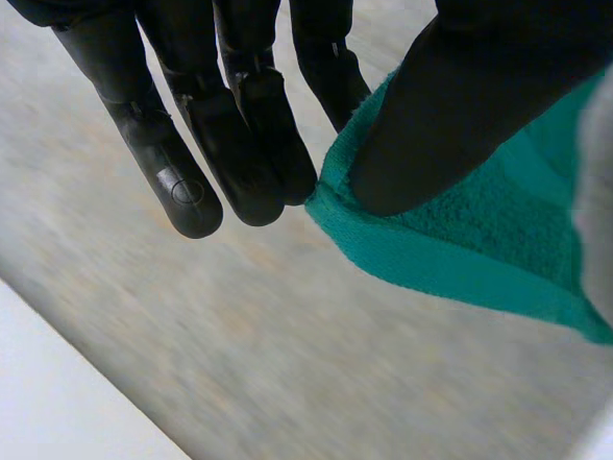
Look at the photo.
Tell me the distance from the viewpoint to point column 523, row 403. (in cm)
47.3cm.
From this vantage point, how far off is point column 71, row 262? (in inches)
23.5in.
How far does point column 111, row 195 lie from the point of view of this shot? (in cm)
59.6cm.
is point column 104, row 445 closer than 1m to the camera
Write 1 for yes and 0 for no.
1
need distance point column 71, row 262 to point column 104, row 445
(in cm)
25.8cm.
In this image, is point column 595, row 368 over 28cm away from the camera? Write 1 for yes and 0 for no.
1
